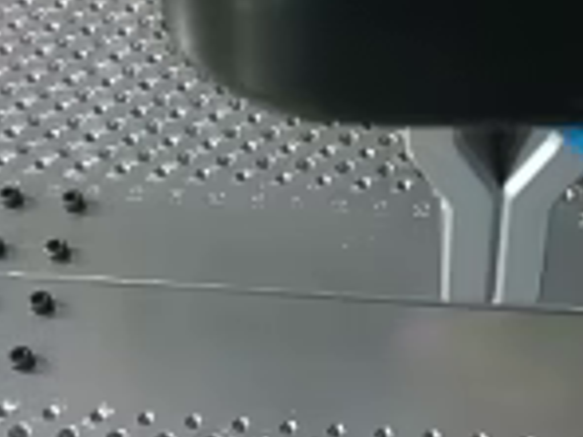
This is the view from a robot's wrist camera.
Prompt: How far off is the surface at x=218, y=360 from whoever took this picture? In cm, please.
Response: Around 53cm.

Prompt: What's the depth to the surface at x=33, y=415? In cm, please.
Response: Around 51cm.

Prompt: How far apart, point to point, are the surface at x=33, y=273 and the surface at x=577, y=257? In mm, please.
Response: Around 251mm.

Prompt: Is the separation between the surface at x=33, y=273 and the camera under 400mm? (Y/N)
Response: N.

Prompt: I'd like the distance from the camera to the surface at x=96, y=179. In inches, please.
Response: Around 24in.

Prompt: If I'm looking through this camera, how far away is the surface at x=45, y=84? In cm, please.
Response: Around 64cm.

